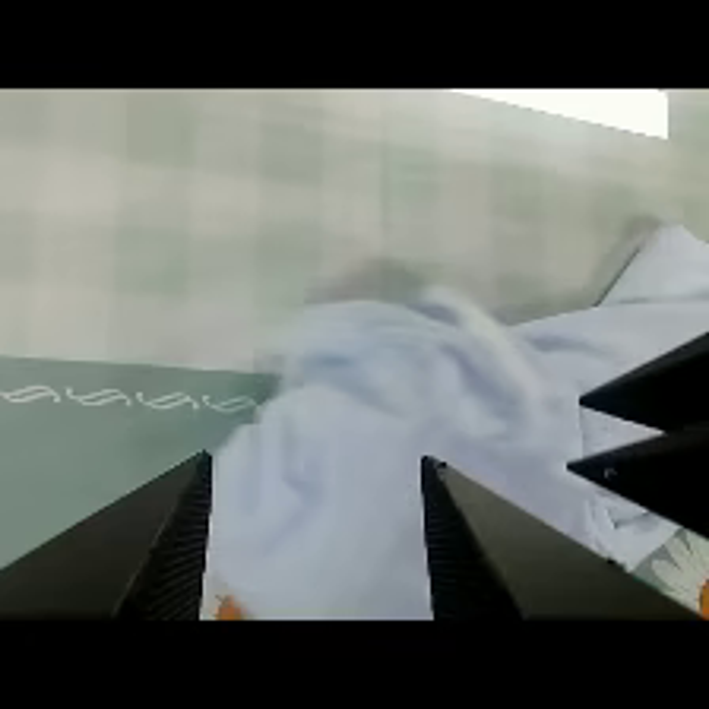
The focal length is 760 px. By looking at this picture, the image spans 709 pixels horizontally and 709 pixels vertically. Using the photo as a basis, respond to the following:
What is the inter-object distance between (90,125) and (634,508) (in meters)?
0.399

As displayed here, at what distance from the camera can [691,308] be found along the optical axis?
0.532m

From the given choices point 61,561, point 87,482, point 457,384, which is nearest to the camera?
point 61,561

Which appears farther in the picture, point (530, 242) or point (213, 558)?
point (530, 242)

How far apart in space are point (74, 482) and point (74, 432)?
0.025 meters

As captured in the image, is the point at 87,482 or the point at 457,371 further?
the point at 457,371

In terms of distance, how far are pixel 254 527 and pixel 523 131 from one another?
322 mm

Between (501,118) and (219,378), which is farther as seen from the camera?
(501,118)

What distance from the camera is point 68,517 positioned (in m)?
0.373

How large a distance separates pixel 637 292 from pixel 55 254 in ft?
1.228

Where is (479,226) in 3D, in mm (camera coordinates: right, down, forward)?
(96, -91, 490)

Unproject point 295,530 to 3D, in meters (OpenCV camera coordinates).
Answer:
(-0.018, 0.087, 0.407)

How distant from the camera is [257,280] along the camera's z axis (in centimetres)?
43.2

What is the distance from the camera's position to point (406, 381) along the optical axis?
0.449 m

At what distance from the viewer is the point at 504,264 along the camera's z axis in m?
0.490

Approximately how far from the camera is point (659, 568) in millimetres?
480

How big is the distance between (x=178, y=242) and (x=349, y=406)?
0.133 m

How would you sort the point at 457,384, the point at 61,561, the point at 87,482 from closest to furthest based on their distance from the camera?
the point at 61,561 → the point at 87,482 → the point at 457,384

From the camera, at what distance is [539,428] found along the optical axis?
0.472m

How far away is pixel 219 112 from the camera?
0.447 metres

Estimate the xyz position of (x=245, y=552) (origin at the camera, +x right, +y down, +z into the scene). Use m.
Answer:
(-0.044, 0.097, 0.395)

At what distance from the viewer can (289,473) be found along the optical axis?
41.3cm

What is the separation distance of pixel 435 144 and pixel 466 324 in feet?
0.399
